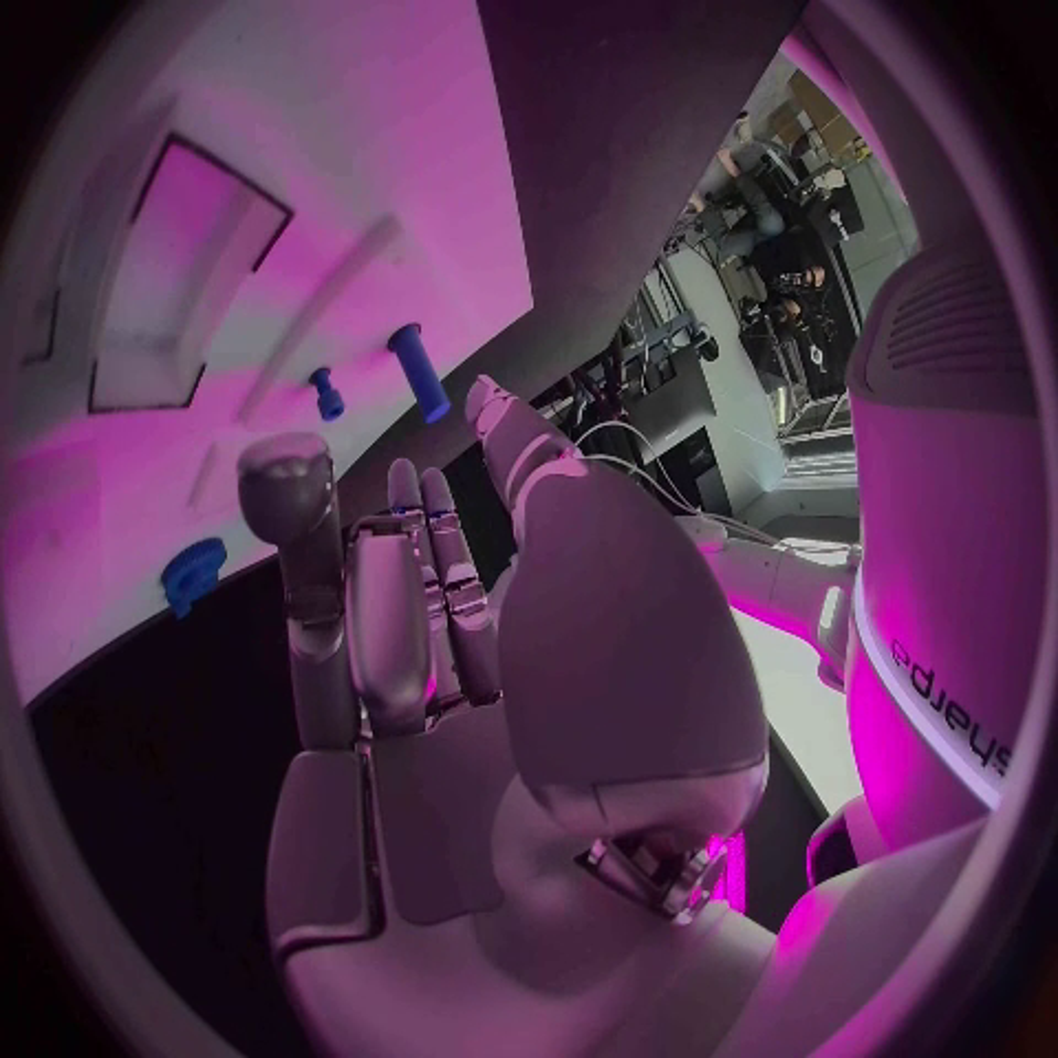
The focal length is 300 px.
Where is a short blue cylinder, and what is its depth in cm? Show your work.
Position in the image: (406, 342)
Edges: (401, 329), (437, 419)
Size in the image = sqrt((437 - 401)^2 + (419 - 329)^2) = 97 px
Real size ≈ 4.7 cm
Depth = focal length * real size / size in the image = 300 * 4.7 / 97 = 14.5 cm
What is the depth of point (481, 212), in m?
0.108
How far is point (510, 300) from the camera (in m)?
0.202
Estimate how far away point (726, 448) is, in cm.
255.6
